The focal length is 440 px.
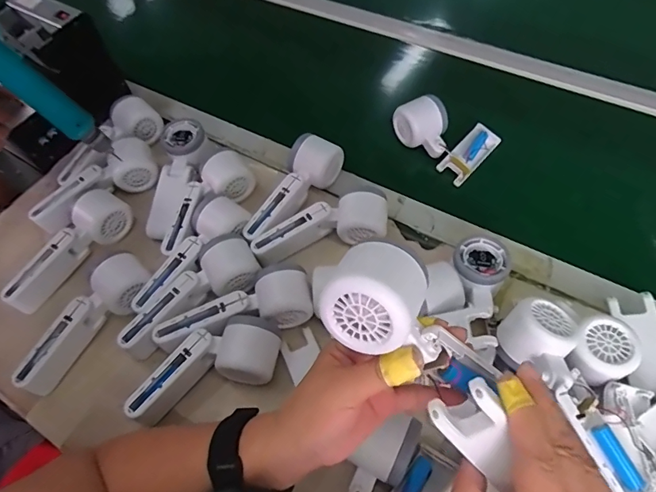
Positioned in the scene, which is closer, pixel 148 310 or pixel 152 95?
pixel 148 310

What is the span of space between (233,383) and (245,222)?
0.181 metres

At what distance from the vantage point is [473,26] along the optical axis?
218.9 centimetres

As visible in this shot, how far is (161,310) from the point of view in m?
0.458

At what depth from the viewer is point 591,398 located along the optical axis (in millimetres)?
377

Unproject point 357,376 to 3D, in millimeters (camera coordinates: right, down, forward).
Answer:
(19, 84, 286)

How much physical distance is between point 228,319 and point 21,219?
0.331 meters

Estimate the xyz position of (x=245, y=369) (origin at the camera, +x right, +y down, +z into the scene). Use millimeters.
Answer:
(-83, 123, 438)

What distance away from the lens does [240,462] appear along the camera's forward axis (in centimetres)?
30.4

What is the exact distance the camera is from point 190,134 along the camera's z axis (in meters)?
0.584

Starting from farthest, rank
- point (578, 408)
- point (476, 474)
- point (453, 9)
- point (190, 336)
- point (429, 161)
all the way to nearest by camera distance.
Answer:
point (453, 9), point (429, 161), point (190, 336), point (578, 408), point (476, 474)

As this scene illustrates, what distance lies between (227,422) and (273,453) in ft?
0.171

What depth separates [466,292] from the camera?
46.1cm

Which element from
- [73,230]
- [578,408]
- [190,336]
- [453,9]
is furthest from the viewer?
[453,9]

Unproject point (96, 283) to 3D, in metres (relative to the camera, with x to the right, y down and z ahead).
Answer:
(-0.251, 0.040, 0.472)

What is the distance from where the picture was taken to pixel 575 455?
241mm

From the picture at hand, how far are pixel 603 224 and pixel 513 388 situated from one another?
1.484ft

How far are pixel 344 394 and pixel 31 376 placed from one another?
0.330 meters

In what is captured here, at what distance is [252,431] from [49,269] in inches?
13.16

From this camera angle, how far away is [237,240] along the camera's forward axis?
0.488 metres

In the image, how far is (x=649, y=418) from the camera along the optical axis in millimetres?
400

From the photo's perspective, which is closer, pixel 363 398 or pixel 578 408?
pixel 363 398

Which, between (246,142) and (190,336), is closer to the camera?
(190,336)
